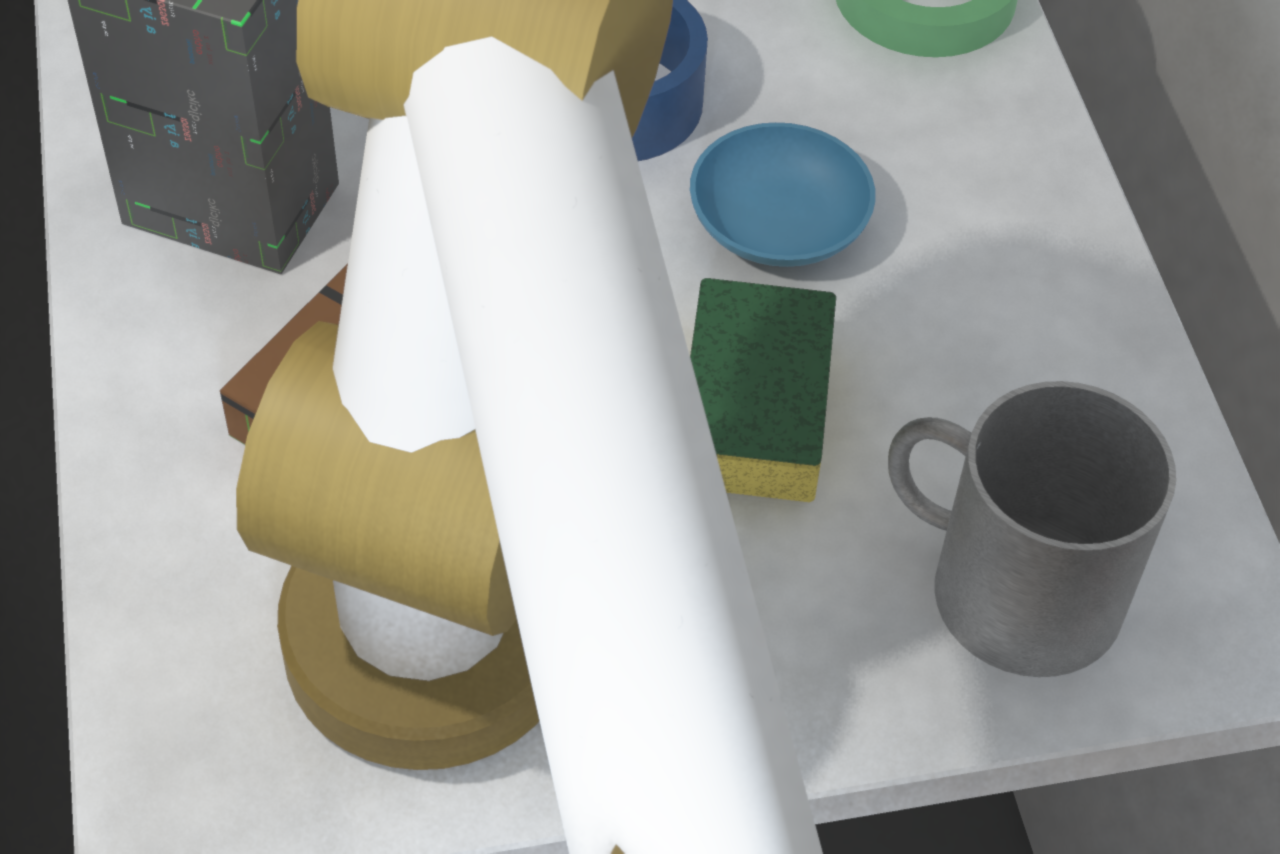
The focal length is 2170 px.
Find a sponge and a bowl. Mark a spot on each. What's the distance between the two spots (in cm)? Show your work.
Sponge: pixel (764, 383), depth ~ 104.3 cm
Bowl: pixel (782, 193), depth ~ 116.2 cm
Gap in the image plane ~ 10.6 cm
Depth gap = 116.2 - 104.3 = 11.9 cm
Distance = sqrt(gap in the image plane**2 + depth gap**2) = sqrt(10.6**2 + 11.9**2) = 15.9 cm
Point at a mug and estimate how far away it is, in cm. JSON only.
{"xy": [1054, 490], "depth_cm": 102.1}
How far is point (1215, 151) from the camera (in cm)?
130.4
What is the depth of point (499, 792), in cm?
95.0
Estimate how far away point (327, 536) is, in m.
0.851
